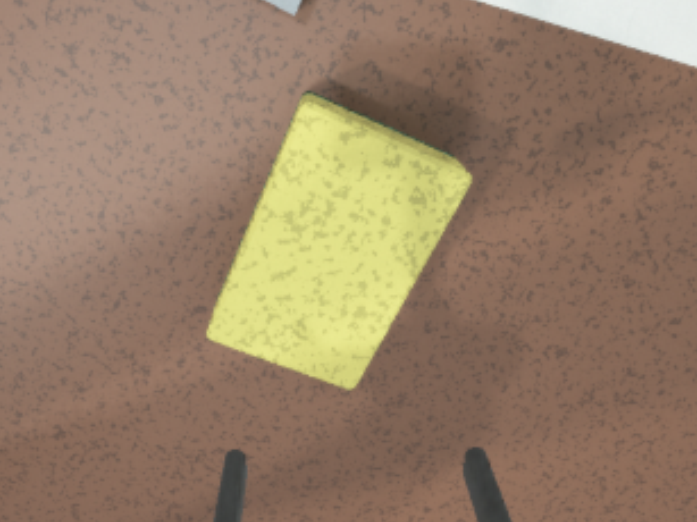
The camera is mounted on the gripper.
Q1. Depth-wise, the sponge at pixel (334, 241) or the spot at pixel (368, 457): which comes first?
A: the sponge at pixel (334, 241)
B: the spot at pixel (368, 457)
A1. A

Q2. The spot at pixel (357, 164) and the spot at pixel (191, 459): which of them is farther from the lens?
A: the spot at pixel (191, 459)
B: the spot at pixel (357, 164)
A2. A

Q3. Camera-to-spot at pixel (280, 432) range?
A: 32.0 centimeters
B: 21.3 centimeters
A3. A

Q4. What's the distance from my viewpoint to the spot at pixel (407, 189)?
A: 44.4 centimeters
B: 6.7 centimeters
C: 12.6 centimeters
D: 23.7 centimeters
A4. D

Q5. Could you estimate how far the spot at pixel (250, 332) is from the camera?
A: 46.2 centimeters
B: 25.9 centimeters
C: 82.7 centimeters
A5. B

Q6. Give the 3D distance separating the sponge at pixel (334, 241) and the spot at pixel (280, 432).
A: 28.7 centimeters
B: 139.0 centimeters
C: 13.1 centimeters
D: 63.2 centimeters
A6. C

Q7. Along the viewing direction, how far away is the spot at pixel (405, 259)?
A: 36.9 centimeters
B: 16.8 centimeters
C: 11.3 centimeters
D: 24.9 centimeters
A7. D

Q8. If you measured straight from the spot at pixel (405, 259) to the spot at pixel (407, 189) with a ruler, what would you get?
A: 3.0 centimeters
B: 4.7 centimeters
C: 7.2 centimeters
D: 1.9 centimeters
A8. A

